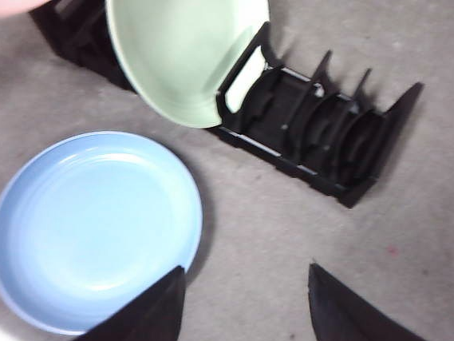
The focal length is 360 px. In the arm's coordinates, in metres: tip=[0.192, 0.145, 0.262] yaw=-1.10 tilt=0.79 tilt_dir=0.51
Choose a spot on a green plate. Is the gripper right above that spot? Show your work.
Green plate: pixel (187, 52)
Where the gripper would land: (252, 325)
Error right in the image ≈ -0.068 m
Error up in the image ≈ 0.261 m
Image right, in the arm's axes = (cos(yaw), sin(yaw)) = (cos(-1.10), sin(-1.10)) = (0.454, -0.891)
Image up, in the arm's axes = (-sin(yaw), cos(yaw)) = (0.891, 0.454)
Move = error right × image right + error up × image up = -0.068 × (0.454, -0.891) + 0.261 × (0.891, 0.454) = (0.202, 0.179) m
Goal = tip + move = (0.192, 0.145) + (0.202, 0.179) = (0.394, 0.324) m
Length of the move = √(0.202² + 0.179²) = 0.270 m
Lined up (within 0.02 m)? 0.270 ≥ 0.02, so no
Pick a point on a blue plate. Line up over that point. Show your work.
Blue plate: pixel (91, 227)
Where the gripper would land: (252, 325)
Error right in the image ≈ -0.163 m
Error up in the image ≈ 0.090 m
Image right, in the arm's axes = (cos(yaw), sin(yaw)) = (cos(-1.10), sin(-1.10)) = (0.454, -0.891)
Image up, in the arm's axes = (-sin(yaw), cos(yaw)) = (0.891, 0.454)
Move = error right × image right + error up × image up = -0.163 × (0.454, -0.891) + 0.090 × (0.891, 0.454) = (0.006, 0.186) m
Goal = tip + move = (0.192, 0.145) + (0.006, 0.186) = (0.198, 0.331) m
Length of the move = √(0.006² + 0.186²) = 0.186 m
Lined up already (within 0.02 m)? 0.186 ≥ 0.02, so no
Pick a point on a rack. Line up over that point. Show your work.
Rack: pixel (318, 136)
Where the gripper would land: (252, 325)
Error right in the image ≈ 0.073 m
Error up in the image ≈ 0.197 m
Image right, in the arm's axes = (cos(yaw), sin(yaw)) = (cos(-1.10), sin(-1.10)) = (0.454, -0.891)
Image up, in the arm's axes = (-sin(yaw), cos(yaw)) = (0.891, 0.454)
Move = error right × image right + error up × image up = 0.073 × (0.454, -0.891) + 0.197 × (0.891, 0.454) = (0.209, 0.024) m
Goal = tip + move = (0.192, 0.145) + (0.209, 0.024) = (0.401, 0.169) m
Length of the move = √(0.209² + 0.024²) = 0.210 m
Lined up already (within 0.02 m)? 0.210 ≥ 0.02, so no
